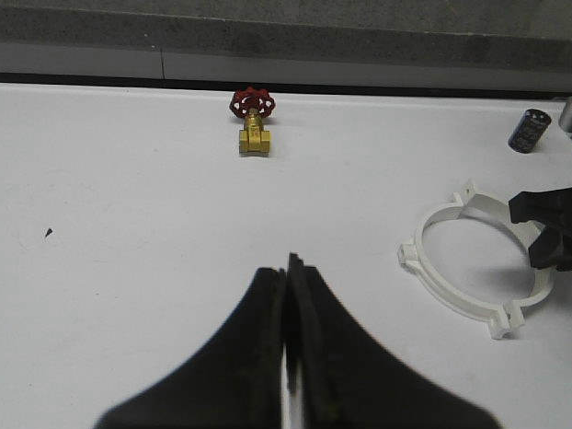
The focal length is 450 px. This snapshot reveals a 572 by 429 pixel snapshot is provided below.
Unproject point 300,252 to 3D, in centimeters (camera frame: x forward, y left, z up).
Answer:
(41.7, -1.3, -3.5)

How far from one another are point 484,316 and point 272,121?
1.021 ft

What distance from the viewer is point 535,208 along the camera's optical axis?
0.33 metres

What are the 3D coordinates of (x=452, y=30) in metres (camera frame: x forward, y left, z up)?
(0.526, -0.197, 0.216)

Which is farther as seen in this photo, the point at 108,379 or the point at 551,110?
the point at 551,110

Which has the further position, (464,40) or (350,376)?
(464,40)

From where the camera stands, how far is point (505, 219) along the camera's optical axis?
0.45 m

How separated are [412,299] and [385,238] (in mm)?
67

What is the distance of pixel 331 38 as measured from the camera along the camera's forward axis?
530 millimetres

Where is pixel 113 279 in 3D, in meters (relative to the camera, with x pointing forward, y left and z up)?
(0.379, 0.143, -0.054)

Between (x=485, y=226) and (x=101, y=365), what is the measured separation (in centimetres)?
37.0

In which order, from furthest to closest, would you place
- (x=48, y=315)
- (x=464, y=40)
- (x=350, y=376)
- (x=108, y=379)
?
(x=464, y=40), (x=48, y=315), (x=108, y=379), (x=350, y=376)

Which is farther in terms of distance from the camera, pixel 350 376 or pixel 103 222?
pixel 103 222

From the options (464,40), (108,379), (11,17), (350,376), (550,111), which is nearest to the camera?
(350,376)

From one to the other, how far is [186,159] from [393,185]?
225mm

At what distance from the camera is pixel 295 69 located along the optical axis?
0.56 metres

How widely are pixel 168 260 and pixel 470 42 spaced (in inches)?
17.27

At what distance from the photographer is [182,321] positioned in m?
0.36

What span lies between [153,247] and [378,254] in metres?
0.21

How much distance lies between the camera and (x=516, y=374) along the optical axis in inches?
14.10

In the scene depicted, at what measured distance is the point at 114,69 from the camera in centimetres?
54.4

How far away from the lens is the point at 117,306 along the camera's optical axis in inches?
14.34

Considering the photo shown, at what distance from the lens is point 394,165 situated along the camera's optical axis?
508 mm
